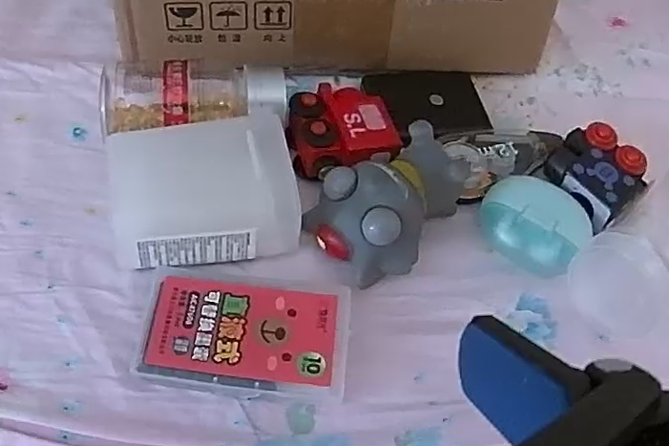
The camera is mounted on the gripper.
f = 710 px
Q1. Does the white container at <197, 194> have a width smaller than 0.03 metres? Answer yes or no.
A1. No.

Q2. As the image shows it, is the white container at <197, 194> left or right of the grey toy?
A2. left

Q3. To get to the red toy car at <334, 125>, must the white container at <197, 194> move right or left in the picture?
A3. right

Q4. Should the red toy car go down or up in the frame in order to reach the white container at <197, 194>?
A4. down

